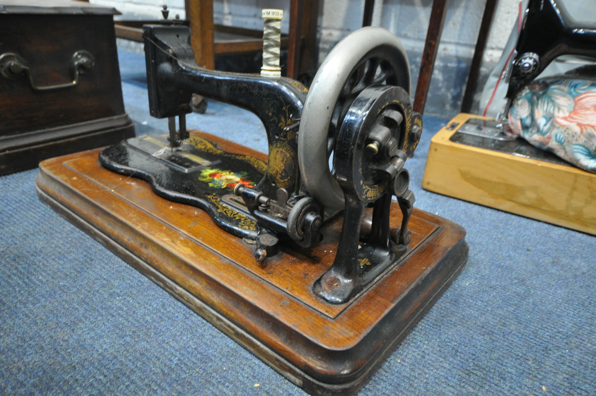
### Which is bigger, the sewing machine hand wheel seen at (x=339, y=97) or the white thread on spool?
The sewing machine hand wheel

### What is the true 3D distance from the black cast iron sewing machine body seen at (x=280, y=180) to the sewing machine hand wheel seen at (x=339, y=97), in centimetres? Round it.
10 cm

